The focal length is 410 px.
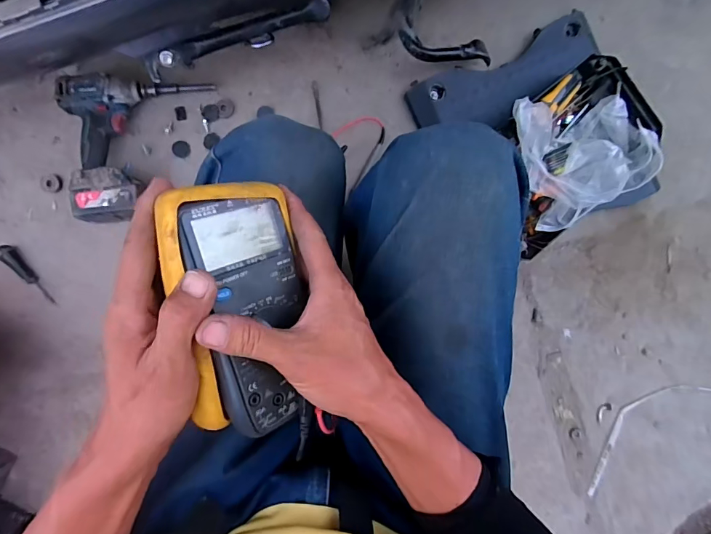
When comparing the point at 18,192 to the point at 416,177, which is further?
the point at 18,192

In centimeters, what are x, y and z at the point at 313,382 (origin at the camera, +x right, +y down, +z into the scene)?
(-2.7, 7.3, 26.3)

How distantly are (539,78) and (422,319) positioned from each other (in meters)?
0.647

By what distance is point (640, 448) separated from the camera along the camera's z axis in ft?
2.635

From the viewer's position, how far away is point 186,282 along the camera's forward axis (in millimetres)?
250

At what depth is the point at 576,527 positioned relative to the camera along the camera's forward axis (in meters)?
0.782

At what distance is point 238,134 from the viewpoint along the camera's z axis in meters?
0.381

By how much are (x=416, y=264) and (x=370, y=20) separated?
618 millimetres

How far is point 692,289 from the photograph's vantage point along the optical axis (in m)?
0.796

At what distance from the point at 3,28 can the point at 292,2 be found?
321mm

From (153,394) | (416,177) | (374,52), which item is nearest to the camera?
(153,394)

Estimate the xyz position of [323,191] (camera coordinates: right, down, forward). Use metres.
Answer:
(-0.029, -0.069, 0.381)

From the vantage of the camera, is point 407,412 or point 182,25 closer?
point 407,412

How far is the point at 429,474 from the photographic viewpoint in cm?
28.7

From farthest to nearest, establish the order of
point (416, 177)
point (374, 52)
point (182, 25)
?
point (374, 52) > point (182, 25) > point (416, 177)

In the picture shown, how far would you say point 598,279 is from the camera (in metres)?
0.795

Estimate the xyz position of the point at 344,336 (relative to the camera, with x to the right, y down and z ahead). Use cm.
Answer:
(-0.7, 4.6, 27.6)

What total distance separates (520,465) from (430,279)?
2.049ft

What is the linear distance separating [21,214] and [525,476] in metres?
1.003

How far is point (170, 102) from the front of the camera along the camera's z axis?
71.9cm

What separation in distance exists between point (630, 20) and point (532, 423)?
782 mm

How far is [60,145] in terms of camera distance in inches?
28.30
